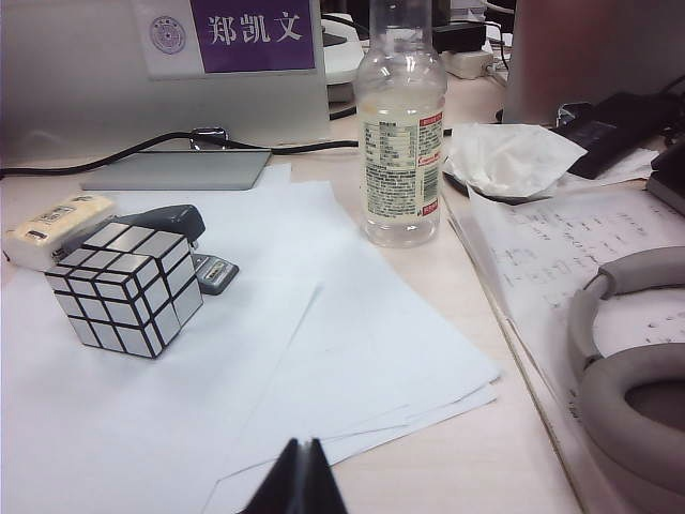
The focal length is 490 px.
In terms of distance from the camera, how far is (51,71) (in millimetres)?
530

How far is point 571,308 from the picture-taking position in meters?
0.29

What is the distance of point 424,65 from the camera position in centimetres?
32.2

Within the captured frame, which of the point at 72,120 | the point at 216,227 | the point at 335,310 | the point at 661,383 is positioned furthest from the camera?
the point at 72,120

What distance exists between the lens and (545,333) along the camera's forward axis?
0.985 ft

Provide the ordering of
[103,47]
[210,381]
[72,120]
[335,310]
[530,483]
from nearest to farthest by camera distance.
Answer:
[530,483] < [210,381] < [335,310] < [103,47] < [72,120]

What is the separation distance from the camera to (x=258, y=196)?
47.5cm

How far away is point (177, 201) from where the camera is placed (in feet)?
1.57

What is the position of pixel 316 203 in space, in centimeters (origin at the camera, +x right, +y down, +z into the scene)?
(-3.0, -4.8, 45.6)

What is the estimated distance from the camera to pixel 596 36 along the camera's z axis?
0.53 meters

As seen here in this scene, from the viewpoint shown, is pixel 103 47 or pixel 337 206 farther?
pixel 103 47

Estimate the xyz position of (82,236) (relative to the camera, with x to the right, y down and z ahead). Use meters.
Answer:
(-0.201, -0.015, 0.371)

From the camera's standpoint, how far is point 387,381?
27.6 cm

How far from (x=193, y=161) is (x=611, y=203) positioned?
42.2 centimetres

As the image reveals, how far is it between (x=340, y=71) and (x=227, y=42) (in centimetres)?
17.4

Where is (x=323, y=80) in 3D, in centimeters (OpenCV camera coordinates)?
(-2.8, -19.5, 54.6)

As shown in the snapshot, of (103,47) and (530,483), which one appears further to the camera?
(103,47)

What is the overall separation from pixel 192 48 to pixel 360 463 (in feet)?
1.51

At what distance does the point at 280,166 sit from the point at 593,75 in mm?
368

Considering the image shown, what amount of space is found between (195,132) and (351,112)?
213 millimetres

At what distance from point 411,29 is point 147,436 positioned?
286 millimetres

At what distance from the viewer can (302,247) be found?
39.6cm

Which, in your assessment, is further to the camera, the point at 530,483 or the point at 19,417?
the point at 19,417
